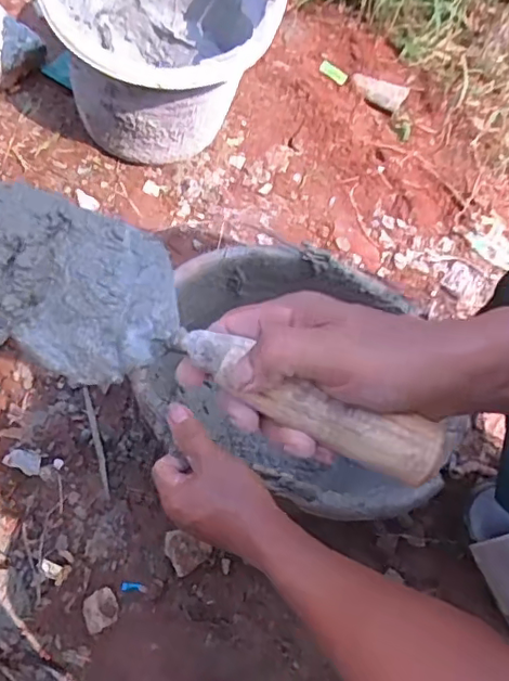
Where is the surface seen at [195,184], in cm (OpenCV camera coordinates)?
(-8.0, -20.0, 77.3)

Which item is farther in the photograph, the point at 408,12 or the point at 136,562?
the point at 408,12

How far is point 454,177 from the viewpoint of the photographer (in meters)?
0.95

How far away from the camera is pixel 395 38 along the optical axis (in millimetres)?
1011

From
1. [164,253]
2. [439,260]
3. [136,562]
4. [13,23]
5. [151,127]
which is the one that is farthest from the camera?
[439,260]

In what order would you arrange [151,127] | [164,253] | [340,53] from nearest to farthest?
[164,253]
[151,127]
[340,53]

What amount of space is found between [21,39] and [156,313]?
0.60m

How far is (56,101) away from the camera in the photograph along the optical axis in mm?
756

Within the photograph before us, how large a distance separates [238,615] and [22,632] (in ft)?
0.71

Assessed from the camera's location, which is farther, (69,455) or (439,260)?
(439,260)

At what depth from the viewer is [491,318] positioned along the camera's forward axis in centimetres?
30.9

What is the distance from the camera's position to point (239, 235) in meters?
0.78

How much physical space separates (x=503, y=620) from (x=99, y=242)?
619mm

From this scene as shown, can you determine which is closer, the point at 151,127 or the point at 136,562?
the point at 136,562

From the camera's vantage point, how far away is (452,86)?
3.296 ft

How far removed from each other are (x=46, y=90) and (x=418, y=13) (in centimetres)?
61.0

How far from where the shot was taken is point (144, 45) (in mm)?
786

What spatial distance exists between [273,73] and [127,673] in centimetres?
78.2

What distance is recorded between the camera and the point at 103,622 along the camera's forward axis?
1.935 ft

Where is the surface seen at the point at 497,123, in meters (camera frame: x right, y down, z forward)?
(0.370, -0.340, 1.002)

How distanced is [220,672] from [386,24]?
3.157ft

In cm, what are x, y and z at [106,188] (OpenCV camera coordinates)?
(-18.9, -19.2, 74.2)

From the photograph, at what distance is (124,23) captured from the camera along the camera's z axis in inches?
30.08
